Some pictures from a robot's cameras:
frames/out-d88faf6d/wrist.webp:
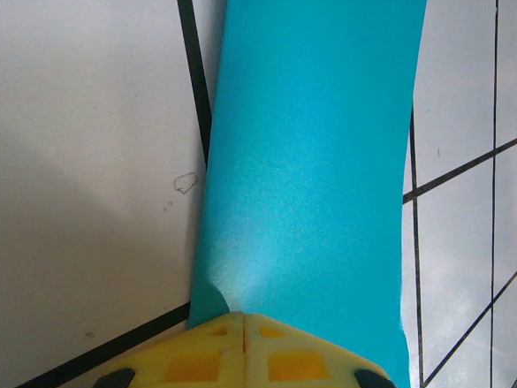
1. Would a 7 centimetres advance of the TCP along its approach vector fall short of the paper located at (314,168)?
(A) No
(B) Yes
(A) No
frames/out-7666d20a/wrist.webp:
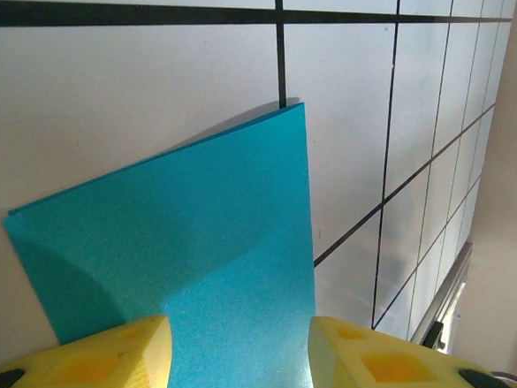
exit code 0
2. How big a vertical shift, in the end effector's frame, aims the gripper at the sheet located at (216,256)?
up: 1 centimetre
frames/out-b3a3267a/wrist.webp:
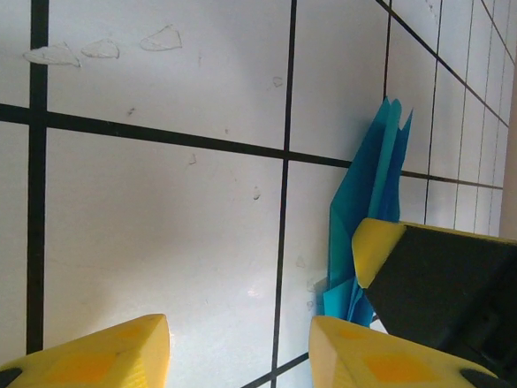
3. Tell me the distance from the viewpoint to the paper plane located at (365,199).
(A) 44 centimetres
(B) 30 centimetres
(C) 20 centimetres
(C) 20 centimetres
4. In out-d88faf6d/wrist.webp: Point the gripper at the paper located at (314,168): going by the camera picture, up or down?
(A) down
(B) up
(B) up
